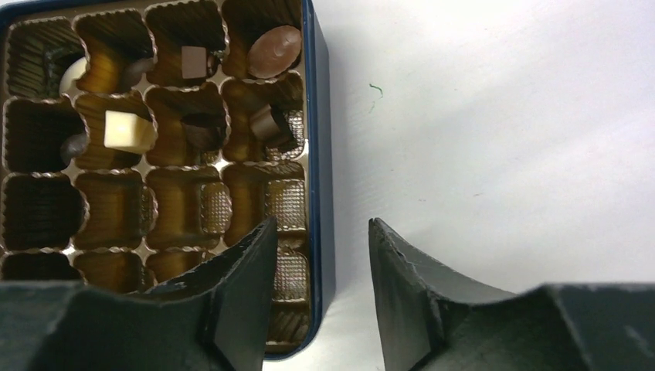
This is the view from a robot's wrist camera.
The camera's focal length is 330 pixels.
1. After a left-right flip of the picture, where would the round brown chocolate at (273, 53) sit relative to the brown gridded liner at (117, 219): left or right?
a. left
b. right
a
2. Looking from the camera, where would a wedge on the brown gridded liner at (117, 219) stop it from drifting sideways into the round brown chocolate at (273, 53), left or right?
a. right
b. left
a
